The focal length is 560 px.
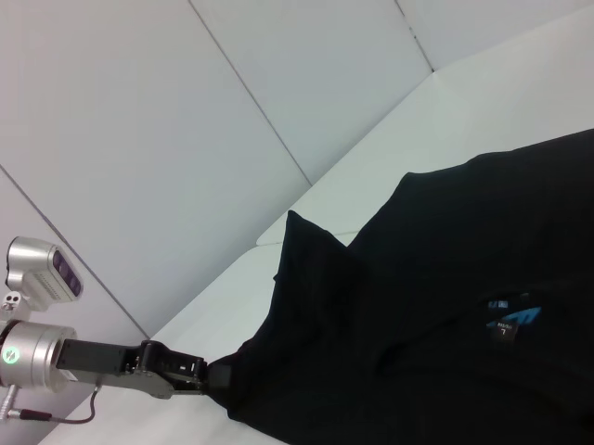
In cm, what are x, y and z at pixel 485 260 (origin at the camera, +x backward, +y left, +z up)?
(-47.3, -15.3, -3.0)

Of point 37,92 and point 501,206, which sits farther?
point 37,92

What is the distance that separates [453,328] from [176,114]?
0.636m

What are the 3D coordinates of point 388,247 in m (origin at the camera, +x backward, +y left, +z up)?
(-0.604, -0.092, -0.025)

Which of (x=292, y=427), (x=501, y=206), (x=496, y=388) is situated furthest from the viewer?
(x=501, y=206)

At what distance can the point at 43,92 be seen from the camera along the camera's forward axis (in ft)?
2.641

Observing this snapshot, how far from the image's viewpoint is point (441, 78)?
1.132m

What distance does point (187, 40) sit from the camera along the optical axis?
0.920m

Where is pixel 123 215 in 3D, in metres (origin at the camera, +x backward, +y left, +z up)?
(-0.863, 0.273, 0.013)

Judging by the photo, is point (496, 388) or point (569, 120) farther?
point (569, 120)

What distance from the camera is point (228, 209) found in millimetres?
955

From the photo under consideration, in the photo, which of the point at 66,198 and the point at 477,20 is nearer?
the point at 66,198

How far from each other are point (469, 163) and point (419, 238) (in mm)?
147

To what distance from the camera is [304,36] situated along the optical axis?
104.1cm

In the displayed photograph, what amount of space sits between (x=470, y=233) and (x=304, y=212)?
0.410 m

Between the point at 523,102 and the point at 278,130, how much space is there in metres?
0.425

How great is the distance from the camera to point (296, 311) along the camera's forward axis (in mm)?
532

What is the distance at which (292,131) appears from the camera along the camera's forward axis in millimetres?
1024

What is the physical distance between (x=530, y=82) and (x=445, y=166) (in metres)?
0.202

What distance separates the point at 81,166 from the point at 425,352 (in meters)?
0.616

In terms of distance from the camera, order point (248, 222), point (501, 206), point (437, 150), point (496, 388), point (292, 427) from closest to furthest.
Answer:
1. point (496, 388)
2. point (292, 427)
3. point (501, 206)
4. point (437, 150)
5. point (248, 222)

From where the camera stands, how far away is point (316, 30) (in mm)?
1055

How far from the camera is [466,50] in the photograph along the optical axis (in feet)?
3.688
